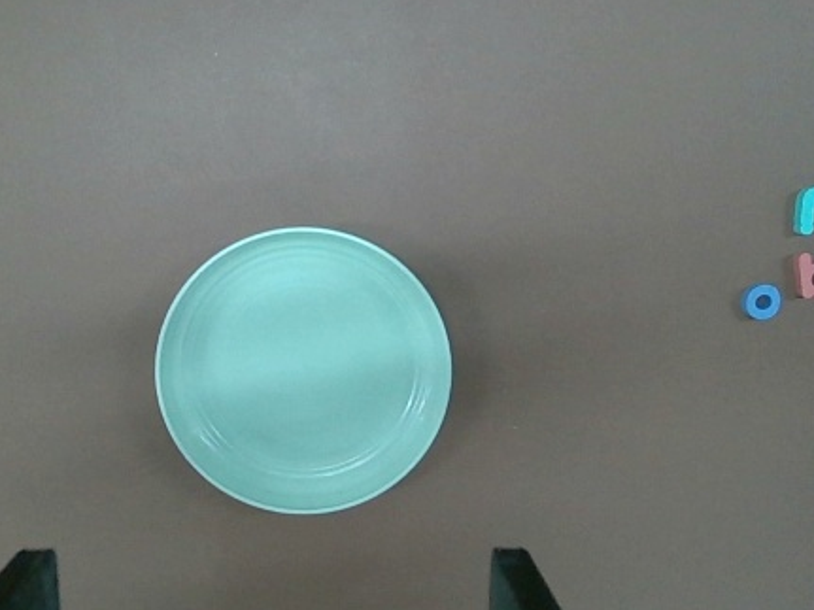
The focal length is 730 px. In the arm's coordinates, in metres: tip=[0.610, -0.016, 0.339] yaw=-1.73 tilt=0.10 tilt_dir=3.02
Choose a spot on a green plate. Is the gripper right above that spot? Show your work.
Green plate: pixel (306, 354)
Going straight down, the gripper lands at: (306, 286)
Offset right in the picture ≈ 0.000 m
Offset up in the picture ≈ -0.048 m
Picture right, in the arm's axes = (cos(yaw), sin(yaw)) = (cos(-1.73), sin(-1.73)) = (-0.159, -0.987)
Picture up, in the arm's axes = (-sin(yaw), cos(yaw)) = (0.987, -0.159)
Move = offset right · picture right + offset up · picture up = 0.000 · (-0.159, -0.987) + (-0.048) · (0.987, -0.159) = (-0.047, 0.008) m
Target = tip + move = (0.610, -0.016) + (-0.047, 0.008) = (0.563, -0.008) m
Length of the move = √((-0.047)² + 0.008²) = 0.048 m
Lined up (within 0.02 m)? 0.048 ≥ 0.02, so no
